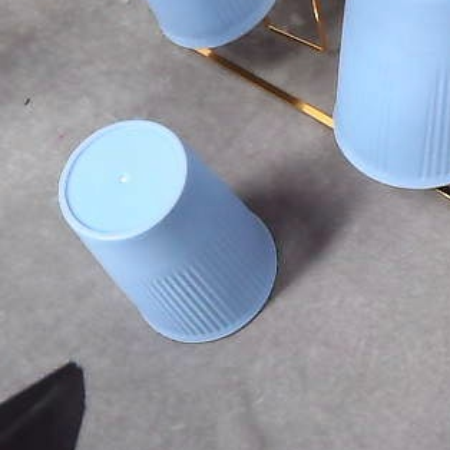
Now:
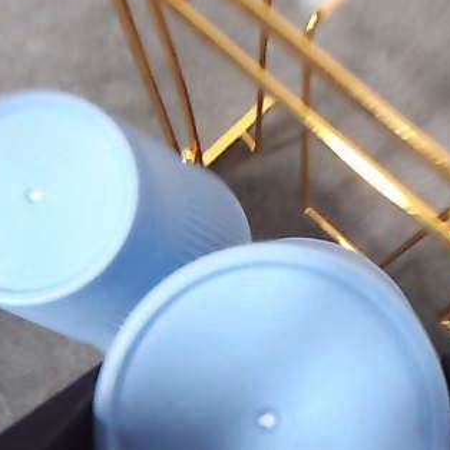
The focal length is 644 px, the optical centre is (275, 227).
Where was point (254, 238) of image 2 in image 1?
out of view
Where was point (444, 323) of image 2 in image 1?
hidden
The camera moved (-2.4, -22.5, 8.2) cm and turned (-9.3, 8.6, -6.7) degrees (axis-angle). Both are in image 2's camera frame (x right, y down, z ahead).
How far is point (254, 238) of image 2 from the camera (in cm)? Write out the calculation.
Same point in image 1: out of view, so can't triangulate
Depth by eye ≈ 31.2 cm
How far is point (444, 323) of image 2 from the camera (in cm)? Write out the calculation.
Same point in image 1: hidden, so can't triangulate
Depth by eye ≈ 29.7 cm
